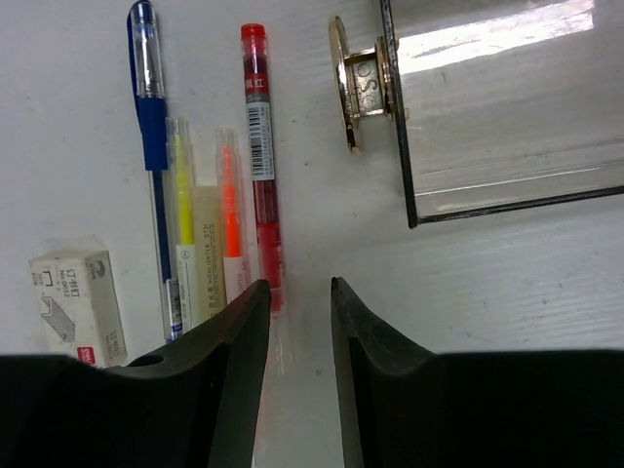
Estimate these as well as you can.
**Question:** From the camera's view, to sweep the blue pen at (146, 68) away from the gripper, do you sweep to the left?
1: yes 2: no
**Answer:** 1: yes

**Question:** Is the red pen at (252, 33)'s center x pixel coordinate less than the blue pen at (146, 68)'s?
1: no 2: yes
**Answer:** 1: no

